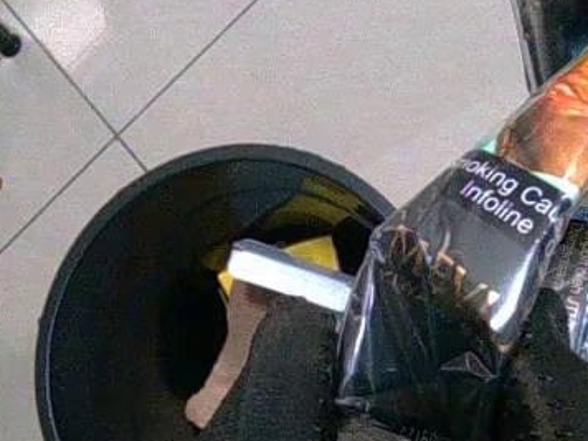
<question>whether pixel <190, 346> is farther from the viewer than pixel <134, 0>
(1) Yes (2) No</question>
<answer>2</answer>
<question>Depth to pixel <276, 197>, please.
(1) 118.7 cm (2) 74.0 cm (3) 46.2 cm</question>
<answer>3</answer>
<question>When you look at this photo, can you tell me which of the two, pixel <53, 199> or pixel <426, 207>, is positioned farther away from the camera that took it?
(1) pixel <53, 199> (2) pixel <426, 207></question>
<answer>1</answer>
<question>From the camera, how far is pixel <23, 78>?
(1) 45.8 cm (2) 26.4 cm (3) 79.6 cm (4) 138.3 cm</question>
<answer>3</answer>
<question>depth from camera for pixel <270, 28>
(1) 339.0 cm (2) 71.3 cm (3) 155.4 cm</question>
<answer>2</answer>
